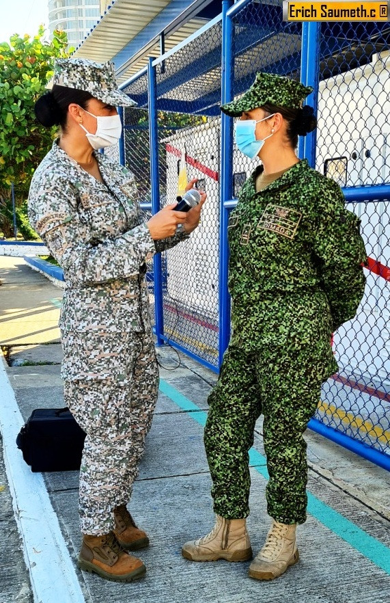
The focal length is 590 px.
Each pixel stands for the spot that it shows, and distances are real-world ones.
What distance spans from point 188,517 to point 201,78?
4874 mm

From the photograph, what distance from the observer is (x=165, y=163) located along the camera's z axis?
26.3 ft

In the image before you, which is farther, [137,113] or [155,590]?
[137,113]

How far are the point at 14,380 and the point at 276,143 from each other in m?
3.80

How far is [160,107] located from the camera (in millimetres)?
6629

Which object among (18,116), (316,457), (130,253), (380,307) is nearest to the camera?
(130,253)

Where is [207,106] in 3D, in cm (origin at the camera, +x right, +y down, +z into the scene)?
(15, -223, 675)

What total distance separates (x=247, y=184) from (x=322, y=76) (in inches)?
137

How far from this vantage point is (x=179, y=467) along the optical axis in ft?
11.7

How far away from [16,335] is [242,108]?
5.63 m

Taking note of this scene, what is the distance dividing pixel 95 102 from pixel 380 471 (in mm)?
2633

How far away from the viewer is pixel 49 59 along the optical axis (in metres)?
10.6

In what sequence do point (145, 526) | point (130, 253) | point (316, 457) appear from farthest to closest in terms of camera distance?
point (316, 457) → point (145, 526) → point (130, 253)

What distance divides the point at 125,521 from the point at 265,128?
1848 mm

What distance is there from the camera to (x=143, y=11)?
313 inches

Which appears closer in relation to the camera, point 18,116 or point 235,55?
point 235,55

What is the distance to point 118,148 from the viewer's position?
779 cm

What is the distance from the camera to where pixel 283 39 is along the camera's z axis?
554 centimetres

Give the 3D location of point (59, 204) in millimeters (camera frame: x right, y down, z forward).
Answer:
(-503, -360, 2191)

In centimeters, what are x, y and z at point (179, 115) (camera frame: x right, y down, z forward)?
(-20, -245, 775)

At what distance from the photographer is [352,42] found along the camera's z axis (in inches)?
206

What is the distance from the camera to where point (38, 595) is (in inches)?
91.7
